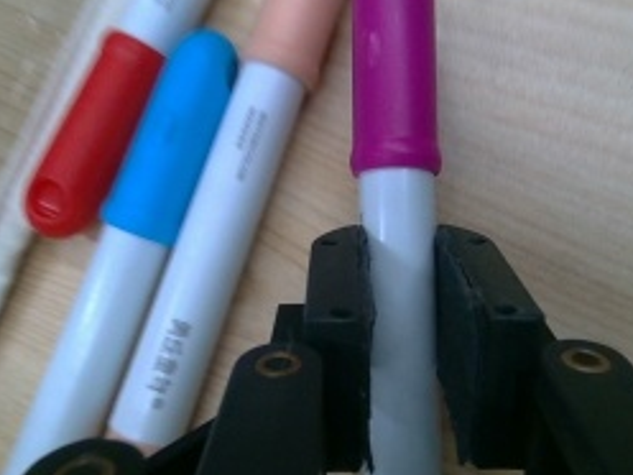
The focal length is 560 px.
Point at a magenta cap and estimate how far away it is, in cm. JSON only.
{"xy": [394, 123], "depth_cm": 8.6}
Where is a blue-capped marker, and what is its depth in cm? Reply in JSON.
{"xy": [146, 200], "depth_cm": 11.5}
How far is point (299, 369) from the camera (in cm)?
6.9
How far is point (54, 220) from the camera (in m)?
0.120
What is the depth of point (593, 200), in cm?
11.8
